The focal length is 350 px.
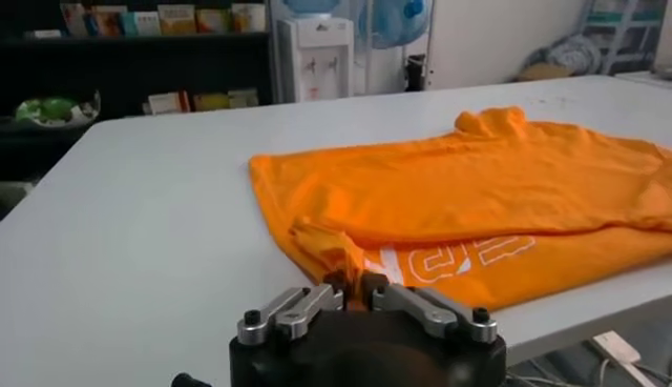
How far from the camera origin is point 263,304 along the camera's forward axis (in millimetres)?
265

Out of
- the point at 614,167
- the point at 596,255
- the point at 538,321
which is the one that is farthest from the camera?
the point at 614,167

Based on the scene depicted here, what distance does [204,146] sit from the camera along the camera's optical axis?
521 millimetres

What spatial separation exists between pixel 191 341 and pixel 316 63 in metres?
1.522

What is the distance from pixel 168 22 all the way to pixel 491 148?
1617 millimetres

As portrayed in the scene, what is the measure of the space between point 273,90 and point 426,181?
1.518m

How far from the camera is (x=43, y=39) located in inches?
54.42

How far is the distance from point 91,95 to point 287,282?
6.186 ft

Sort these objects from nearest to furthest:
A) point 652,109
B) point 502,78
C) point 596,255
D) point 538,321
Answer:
point 538,321 → point 596,255 → point 652,109 → point 502,78

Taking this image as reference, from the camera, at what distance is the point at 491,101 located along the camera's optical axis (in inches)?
28.15

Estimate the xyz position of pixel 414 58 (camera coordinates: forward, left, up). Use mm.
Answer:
(2018, -449, 800)

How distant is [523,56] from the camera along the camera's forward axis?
232.3 centimetres

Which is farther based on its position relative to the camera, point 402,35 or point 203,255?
point 402,35

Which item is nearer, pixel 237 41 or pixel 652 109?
pixel 652 109

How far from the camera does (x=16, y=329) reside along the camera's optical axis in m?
0.245

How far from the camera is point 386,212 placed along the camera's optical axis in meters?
0.348

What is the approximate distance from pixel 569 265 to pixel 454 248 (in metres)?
0.090

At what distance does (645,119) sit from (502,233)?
1.782 feet

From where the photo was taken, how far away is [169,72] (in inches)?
67.40

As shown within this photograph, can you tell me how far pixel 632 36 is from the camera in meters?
2.196

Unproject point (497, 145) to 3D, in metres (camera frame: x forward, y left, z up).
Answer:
(0.483, -0.224, 0.069)

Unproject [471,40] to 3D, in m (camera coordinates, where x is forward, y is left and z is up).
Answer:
(2.160, -0.847, 0.972)

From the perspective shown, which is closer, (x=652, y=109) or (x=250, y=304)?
(x=250, y=304)
